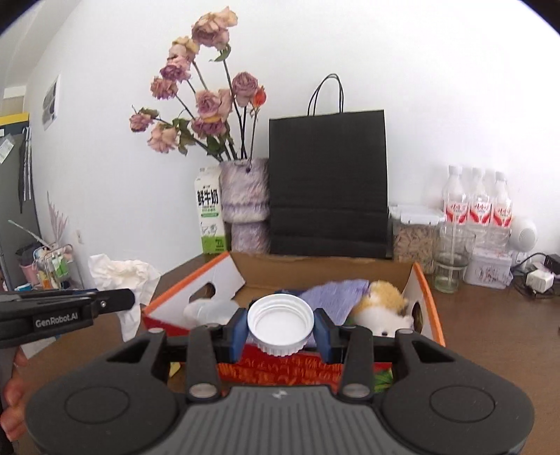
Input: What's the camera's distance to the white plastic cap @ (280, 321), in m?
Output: 0.140
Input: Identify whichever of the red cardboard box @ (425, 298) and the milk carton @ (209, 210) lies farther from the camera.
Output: milk carton
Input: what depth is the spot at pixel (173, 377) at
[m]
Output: 0.267
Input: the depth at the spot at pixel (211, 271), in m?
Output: 0.418
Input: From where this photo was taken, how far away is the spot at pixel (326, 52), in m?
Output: 0.498
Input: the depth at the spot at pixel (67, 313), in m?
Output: 0.113
